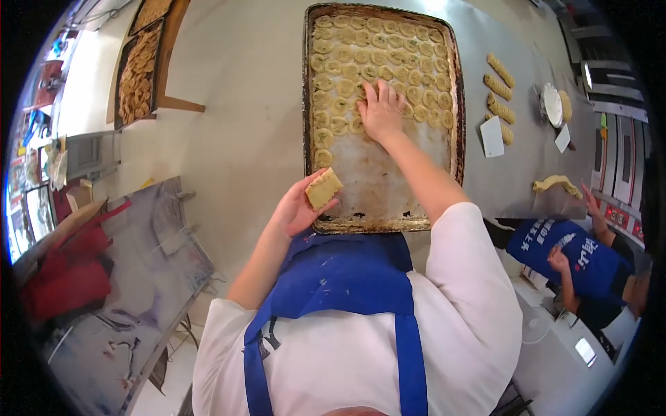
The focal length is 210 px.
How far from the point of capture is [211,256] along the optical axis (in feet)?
4.536

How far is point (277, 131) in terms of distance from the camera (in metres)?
1.219

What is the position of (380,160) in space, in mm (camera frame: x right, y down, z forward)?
(119, -112, 512)

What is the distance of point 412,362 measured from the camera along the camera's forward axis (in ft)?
0.489

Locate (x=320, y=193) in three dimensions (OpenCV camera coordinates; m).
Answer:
(-0.026, -0.024, 0.434)

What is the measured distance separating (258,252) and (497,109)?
781 millimetres

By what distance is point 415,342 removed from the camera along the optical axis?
0.165 meters

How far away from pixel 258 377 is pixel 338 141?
1.585 feet

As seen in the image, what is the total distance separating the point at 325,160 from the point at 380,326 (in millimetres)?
395

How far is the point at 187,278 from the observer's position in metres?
1.109

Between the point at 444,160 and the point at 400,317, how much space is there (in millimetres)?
454

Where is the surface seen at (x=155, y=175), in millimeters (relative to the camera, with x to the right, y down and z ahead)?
(-1394, -236, 1224)

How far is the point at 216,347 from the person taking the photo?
23.4 cm

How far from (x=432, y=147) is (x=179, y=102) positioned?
1201mm

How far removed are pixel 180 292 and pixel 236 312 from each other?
1.084 meters

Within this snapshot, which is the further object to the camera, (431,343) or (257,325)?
(257,325)

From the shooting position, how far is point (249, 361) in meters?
0.181

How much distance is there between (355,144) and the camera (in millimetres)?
497

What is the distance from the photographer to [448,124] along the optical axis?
0.476 metres
